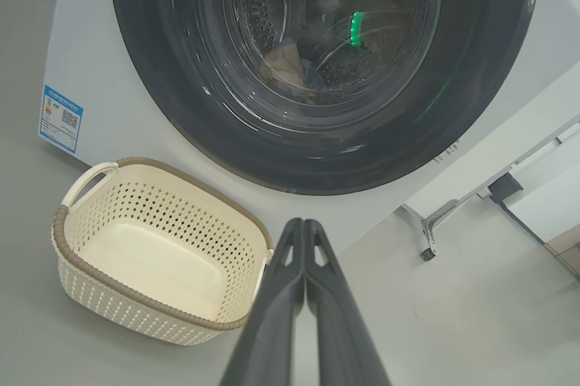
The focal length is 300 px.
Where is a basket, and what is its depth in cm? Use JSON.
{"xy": [162, 246], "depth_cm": 49.5}
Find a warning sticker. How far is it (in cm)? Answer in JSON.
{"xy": [63, 113], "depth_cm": 45.1}
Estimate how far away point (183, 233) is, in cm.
51.8
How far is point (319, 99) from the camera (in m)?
0.421
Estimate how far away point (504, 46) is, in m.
0.322
